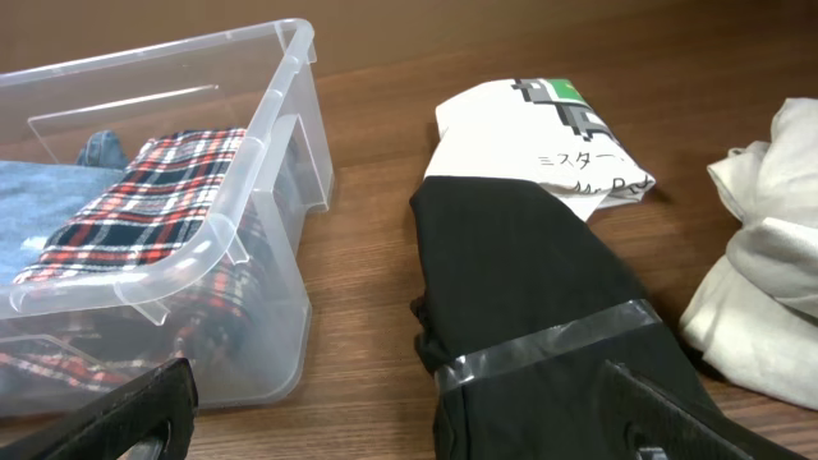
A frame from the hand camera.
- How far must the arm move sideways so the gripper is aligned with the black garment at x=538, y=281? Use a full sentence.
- Compared with the fingertips, the black garment at x=538, y=281 sits off to the side by 6.6 centimeters right.
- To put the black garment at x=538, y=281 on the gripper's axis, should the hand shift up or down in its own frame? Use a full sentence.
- For pointing at the black garment at x=538, y=281, the required vertical shift in the tool frame is down.
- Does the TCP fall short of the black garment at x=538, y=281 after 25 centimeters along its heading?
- No
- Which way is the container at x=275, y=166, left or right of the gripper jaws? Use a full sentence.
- In the photo, the container at x=275, y=166 is found to the left of the gripper.
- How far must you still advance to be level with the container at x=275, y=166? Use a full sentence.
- Depth-wise, along the approach, the container at x=275, y=166 lies in front of the fingers by 14.7 centimeters.
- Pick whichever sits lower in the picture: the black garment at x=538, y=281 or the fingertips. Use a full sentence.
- In the picture, the fingertips appear lower than the black garment at x=538, y=281.
